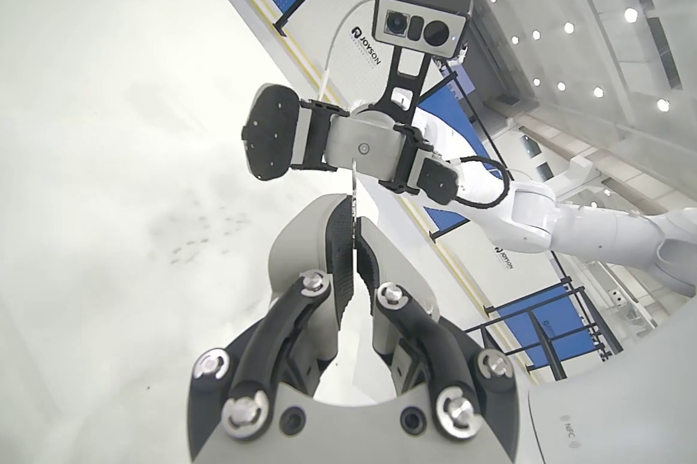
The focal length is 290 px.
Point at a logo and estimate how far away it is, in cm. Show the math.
Position in the image: (363, 44)
Opposite edges: (353, 28), (377, 65)
Span in pixels = sqrt((377 - 353)**2 + (65 - 28)**2) = 44 px
Real span ~ 39.6 cm
Distance from the camera = focal length * real span / span in pixels = 290 * 39.6 / 44 = 261.0 cm
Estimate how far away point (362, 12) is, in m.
2.59
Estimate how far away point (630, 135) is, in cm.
518.0
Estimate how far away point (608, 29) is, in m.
5.05
